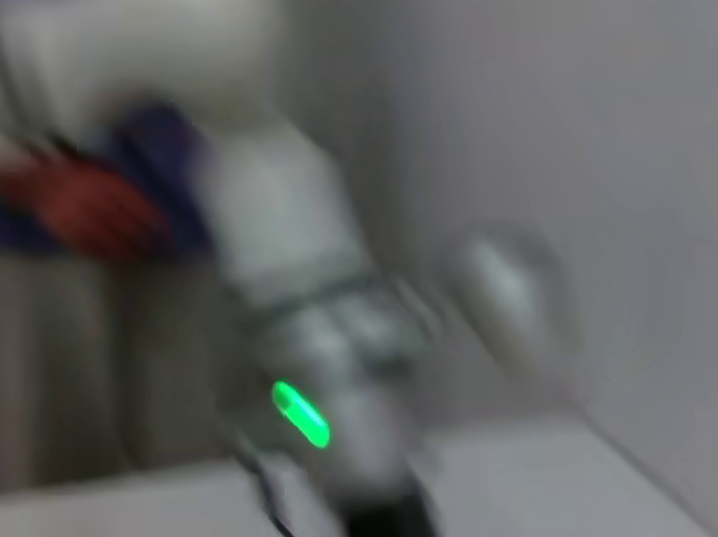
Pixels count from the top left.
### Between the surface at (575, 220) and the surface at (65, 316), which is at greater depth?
The surface at (65, 316)

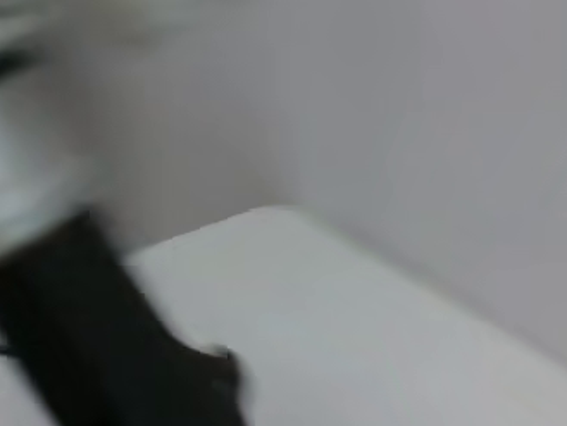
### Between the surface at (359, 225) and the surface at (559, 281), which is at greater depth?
The surface at (359, 225)

